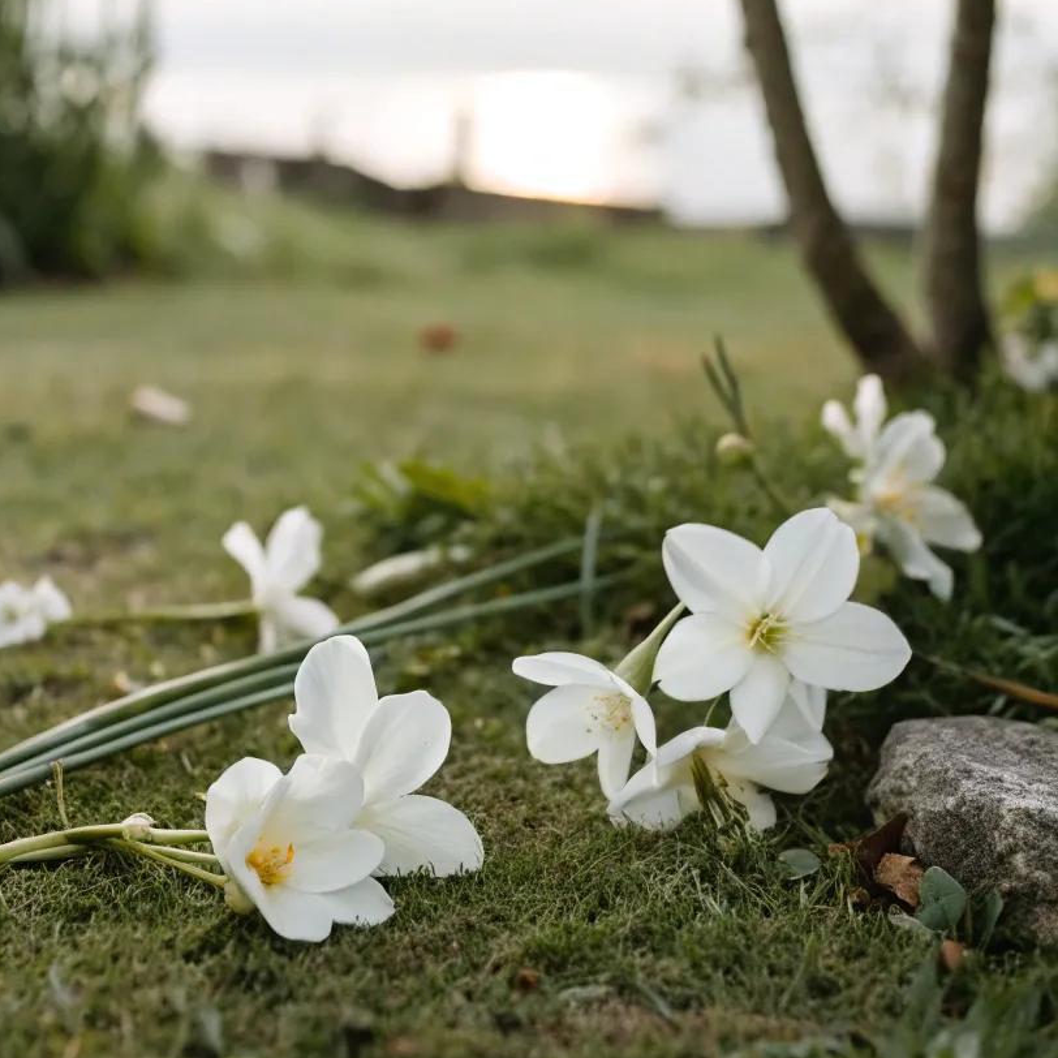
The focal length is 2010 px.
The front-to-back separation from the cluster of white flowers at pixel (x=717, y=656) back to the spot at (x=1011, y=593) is 16.9 centimeters.
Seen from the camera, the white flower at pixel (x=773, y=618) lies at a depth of 52.2 centimeters.
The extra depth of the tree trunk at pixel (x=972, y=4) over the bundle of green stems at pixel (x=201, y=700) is 30.8 centimeters.
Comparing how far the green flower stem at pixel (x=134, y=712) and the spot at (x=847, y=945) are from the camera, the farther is the green flower stem at pixel (x=134, y=712).
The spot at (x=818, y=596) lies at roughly 51.8 centimeters from the camera.
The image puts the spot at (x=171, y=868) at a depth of 52.9 centimeters.
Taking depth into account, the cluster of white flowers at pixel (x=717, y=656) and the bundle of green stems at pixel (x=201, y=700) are 15.4 centimeters apart.
